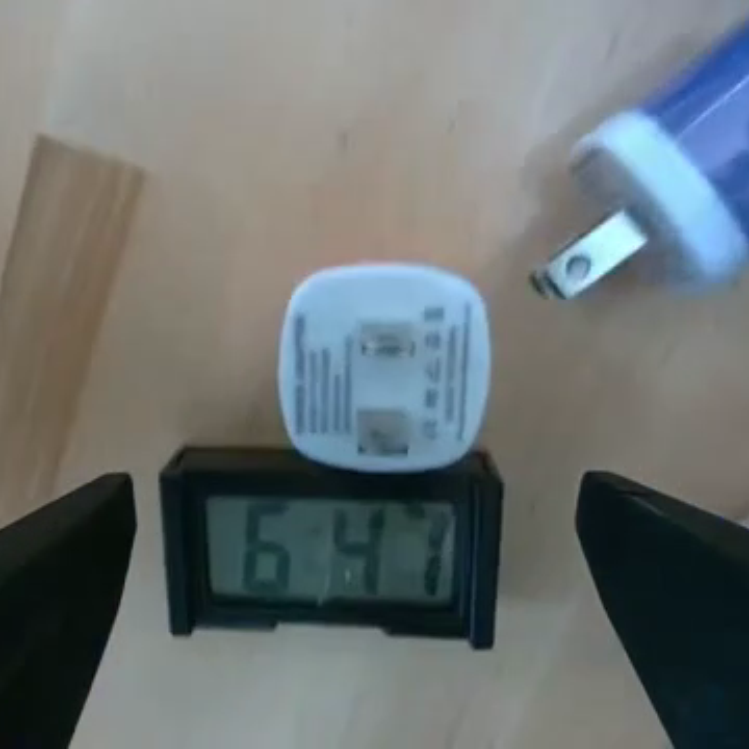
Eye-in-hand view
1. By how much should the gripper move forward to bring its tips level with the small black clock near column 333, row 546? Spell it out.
One centimetre.
